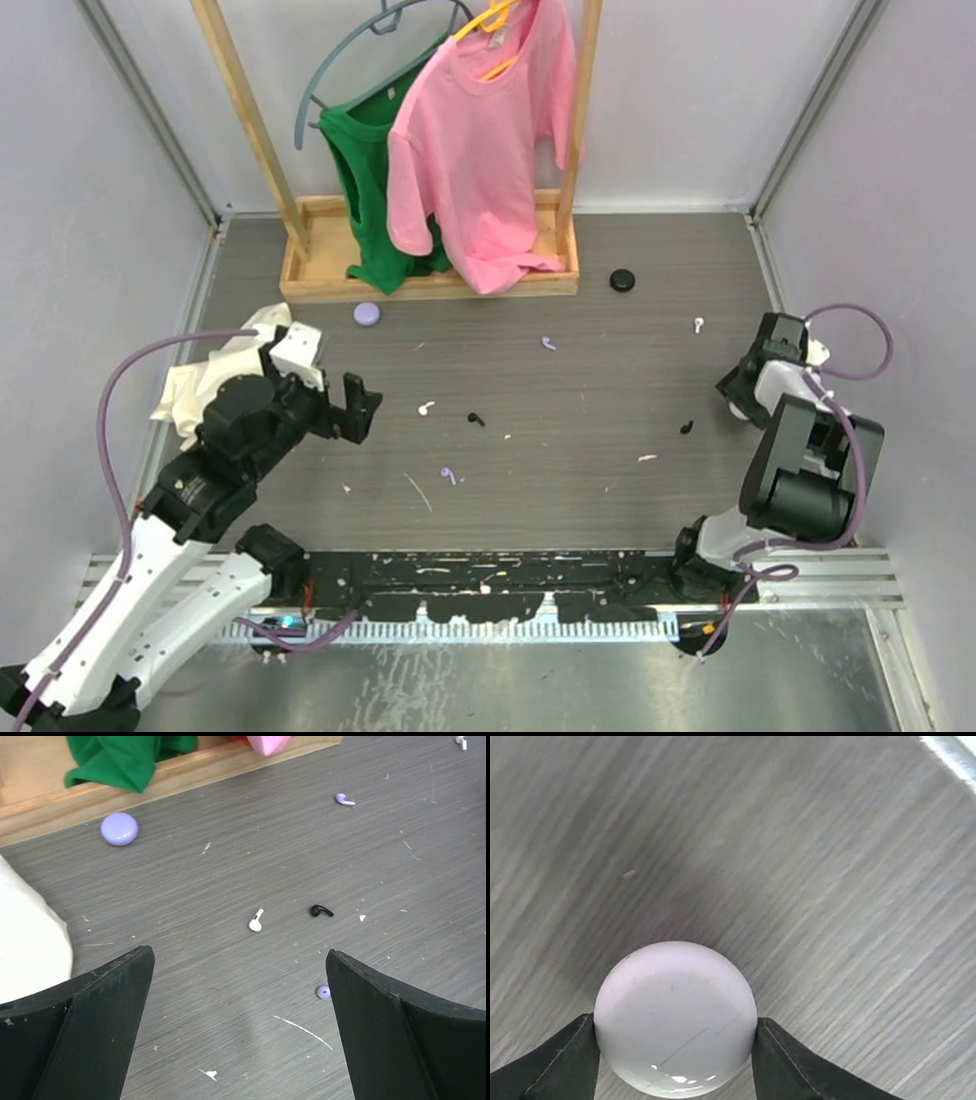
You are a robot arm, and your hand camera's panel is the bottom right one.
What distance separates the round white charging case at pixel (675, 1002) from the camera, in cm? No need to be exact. Approximately 13 cm.
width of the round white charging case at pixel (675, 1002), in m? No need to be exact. Somewhere near 0.05 m.
